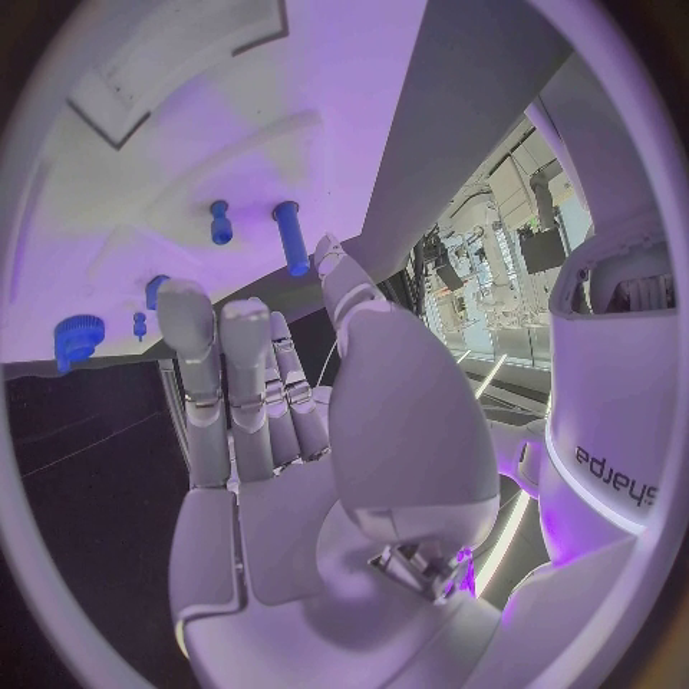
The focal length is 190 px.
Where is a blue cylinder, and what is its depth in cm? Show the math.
Pixel: (286, 214)
Endpoints: (284, 203), (298, 276)
Span in pixels = √((298 − 284)² + (276 − 203)²) = 74 px
True span ≈ 4.7 cm
Distance from the camera = focal length × true span ÷ span in pixels = 190 × 4.7 ÷ 74 = 12.1 cm
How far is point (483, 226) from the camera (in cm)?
205.1
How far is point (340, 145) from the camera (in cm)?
10.2
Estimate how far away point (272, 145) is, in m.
0.08
